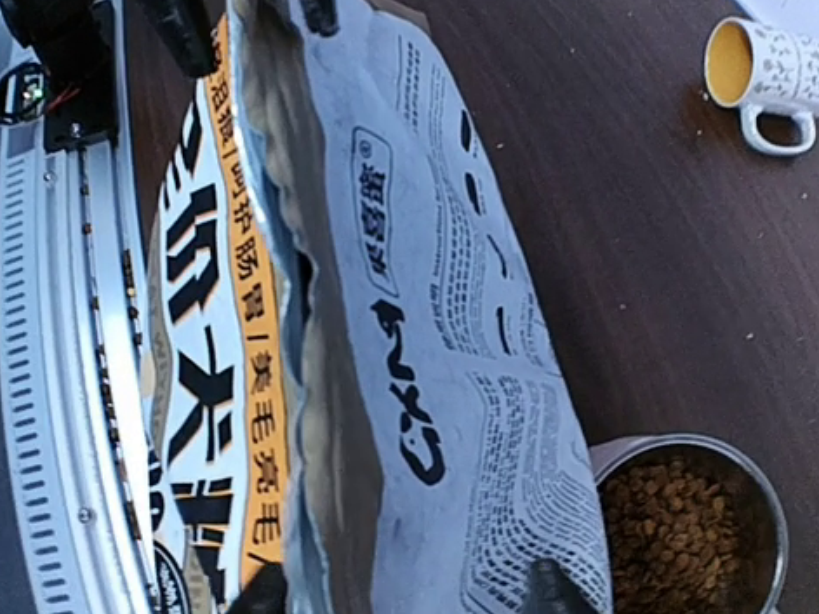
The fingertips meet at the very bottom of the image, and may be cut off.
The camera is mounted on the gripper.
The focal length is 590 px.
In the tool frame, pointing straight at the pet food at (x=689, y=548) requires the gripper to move down.
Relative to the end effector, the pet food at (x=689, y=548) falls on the right.
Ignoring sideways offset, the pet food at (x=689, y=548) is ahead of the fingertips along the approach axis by 0.127 m.
